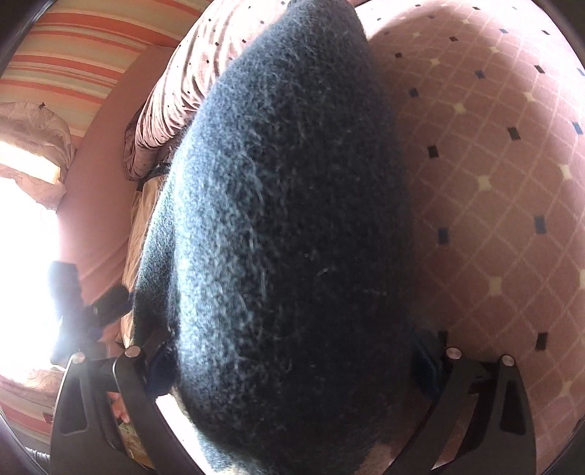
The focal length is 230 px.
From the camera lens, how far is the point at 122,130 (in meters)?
0.79

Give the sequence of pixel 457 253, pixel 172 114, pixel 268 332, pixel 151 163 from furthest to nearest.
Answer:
pixel 151 163 > pixel 172 114 > pixel 457 253 > pixel 268 332

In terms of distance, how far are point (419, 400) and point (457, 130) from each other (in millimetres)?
139

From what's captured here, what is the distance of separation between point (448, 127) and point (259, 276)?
0.12m

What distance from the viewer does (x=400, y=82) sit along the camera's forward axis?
0.12m

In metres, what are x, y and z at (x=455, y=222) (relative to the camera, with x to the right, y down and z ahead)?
(0.077, -0.008, 0.086)

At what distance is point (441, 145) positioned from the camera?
0.311ft

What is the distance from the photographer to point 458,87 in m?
0.09

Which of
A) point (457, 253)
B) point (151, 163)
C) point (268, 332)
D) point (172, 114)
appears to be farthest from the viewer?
point (151, 163)

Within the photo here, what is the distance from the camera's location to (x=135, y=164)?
75.0 cm

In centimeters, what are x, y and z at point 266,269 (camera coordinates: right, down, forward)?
(-0.8, 0.8, 6.4)

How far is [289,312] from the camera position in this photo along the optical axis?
0.06 m

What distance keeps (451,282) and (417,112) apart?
0.331ft

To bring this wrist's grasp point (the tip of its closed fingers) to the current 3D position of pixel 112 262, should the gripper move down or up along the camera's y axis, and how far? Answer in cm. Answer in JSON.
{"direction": "down", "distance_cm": 6.1}

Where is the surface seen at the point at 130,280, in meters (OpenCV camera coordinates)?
(-0.521, 0.129, 0.576)

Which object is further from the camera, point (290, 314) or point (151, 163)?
point (151, 163)

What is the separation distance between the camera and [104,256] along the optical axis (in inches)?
28.95

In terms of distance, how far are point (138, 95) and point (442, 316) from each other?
1.44 metres

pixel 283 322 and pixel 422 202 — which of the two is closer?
pixel 283 322

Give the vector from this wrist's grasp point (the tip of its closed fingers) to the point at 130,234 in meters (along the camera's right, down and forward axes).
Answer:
(-0.667, -0.059, 0.619)

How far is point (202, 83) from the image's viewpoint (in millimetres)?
371

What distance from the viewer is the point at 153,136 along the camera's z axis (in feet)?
1.91

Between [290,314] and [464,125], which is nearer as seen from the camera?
[290,314]

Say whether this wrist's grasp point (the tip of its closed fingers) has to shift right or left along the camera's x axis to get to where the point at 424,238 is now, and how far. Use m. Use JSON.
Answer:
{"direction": "right", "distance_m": 0.064}

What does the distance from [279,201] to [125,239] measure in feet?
3.44

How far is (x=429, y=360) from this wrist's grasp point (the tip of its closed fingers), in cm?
8.2

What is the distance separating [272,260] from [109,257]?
105.9cm
